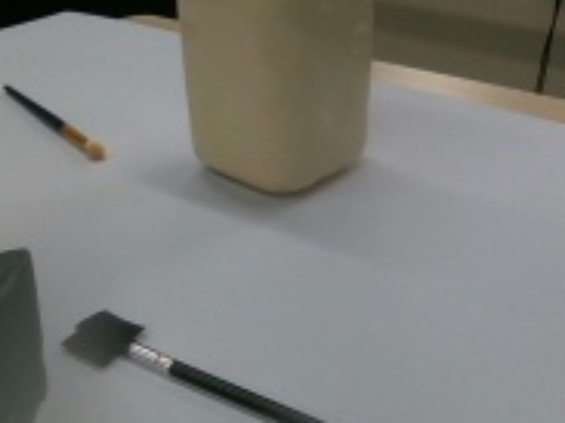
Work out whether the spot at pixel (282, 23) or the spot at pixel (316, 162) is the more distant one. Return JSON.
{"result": "spot at pixel (316, 162)"}
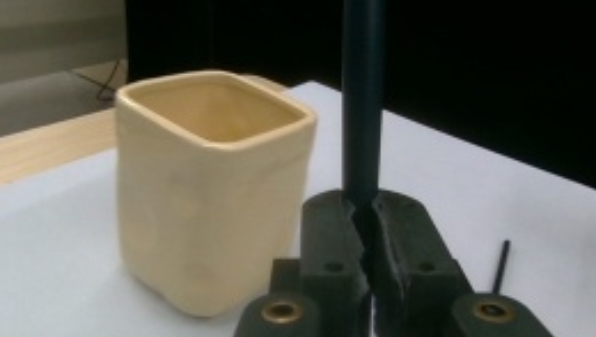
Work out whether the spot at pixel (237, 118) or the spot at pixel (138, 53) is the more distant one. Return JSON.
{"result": "spot at pixel (138, 53)"}
